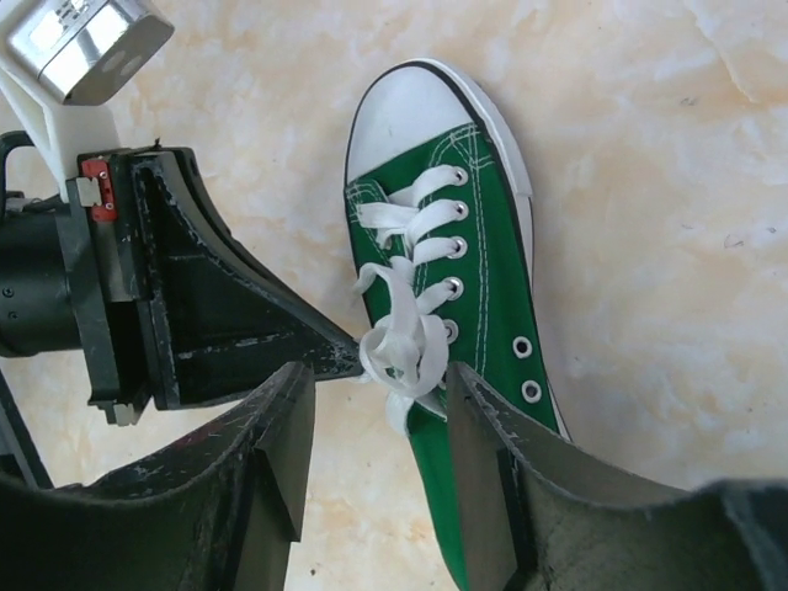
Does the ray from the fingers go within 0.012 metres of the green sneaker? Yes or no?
No
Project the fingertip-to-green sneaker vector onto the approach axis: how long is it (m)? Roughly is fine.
Approximately 0.10 metres
